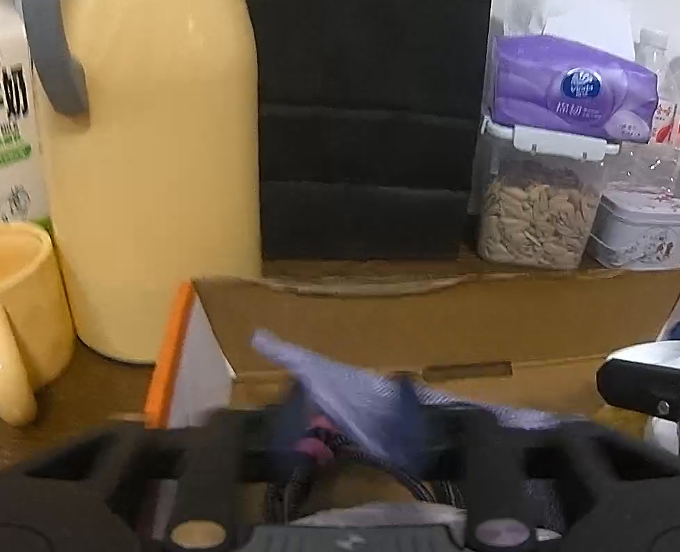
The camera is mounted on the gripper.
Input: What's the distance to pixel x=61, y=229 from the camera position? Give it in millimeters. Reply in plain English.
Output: I'd estimate 274 millimetres.
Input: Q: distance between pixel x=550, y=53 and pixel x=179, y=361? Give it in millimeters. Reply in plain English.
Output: Somewhere around 344 millimetres.
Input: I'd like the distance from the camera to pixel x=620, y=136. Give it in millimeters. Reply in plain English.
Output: The camera is 363 millimetres from pixel x=620, y=136.
